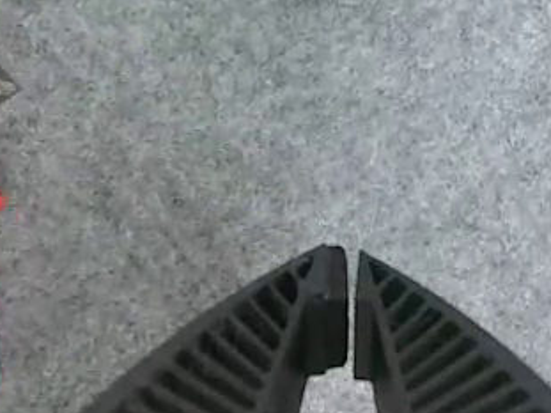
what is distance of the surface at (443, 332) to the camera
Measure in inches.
4.3 in
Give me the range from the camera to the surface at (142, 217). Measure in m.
0.264 m
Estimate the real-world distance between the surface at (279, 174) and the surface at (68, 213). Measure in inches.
2.6 in
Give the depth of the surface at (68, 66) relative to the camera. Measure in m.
0.259 m
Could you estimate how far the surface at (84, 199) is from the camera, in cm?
26.2 cm
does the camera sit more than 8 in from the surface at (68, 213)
Yes
